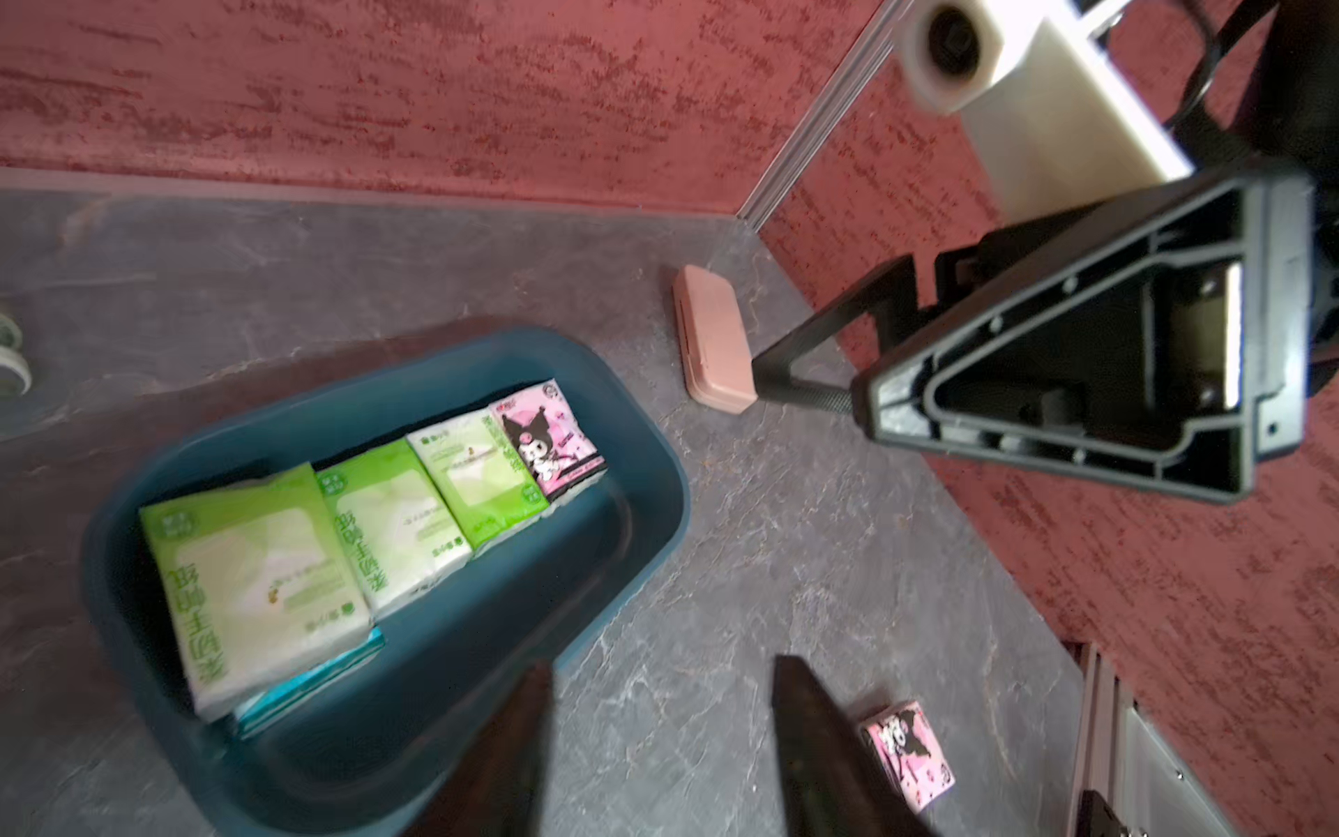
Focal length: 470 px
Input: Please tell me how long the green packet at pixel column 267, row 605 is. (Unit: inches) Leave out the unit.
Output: 2.8
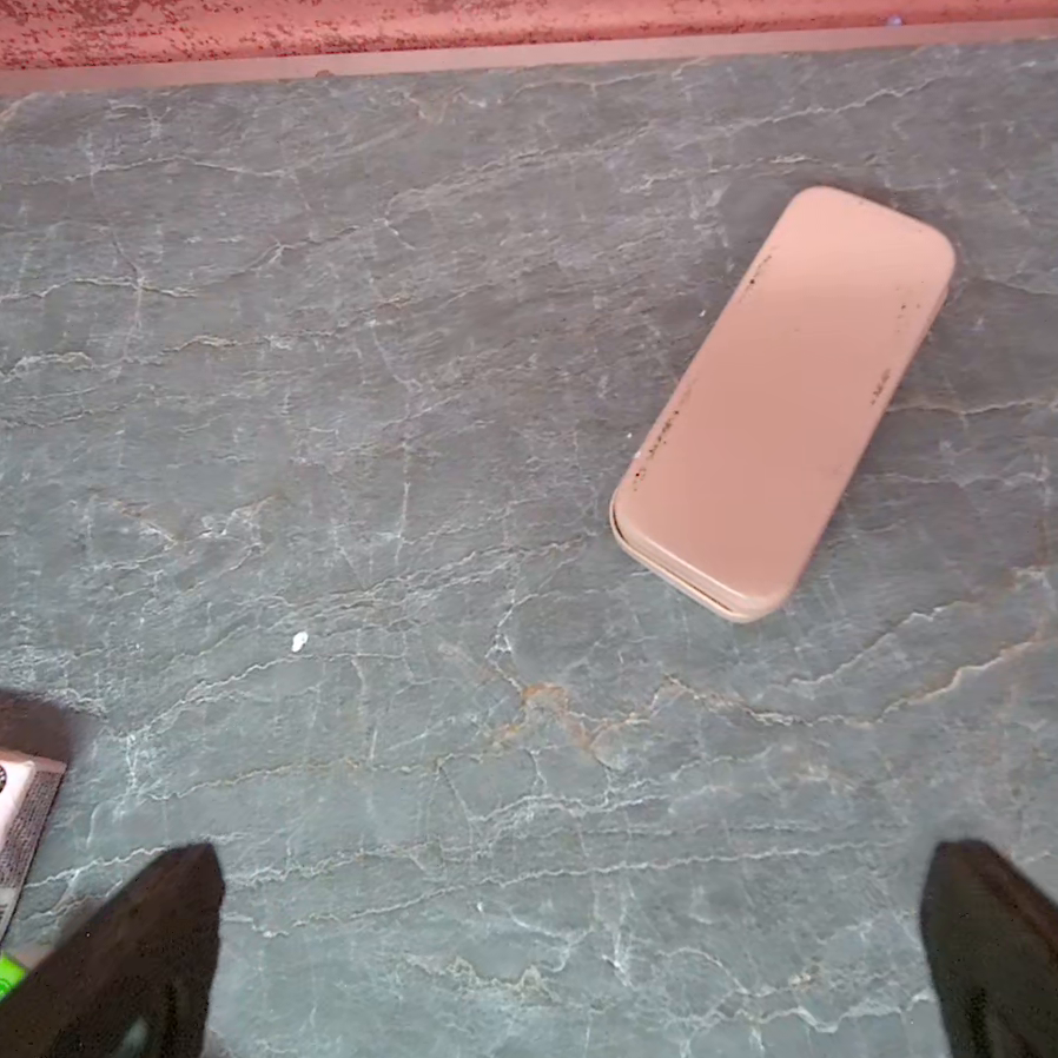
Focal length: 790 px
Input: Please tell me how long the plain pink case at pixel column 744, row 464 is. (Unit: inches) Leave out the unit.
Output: 6.4
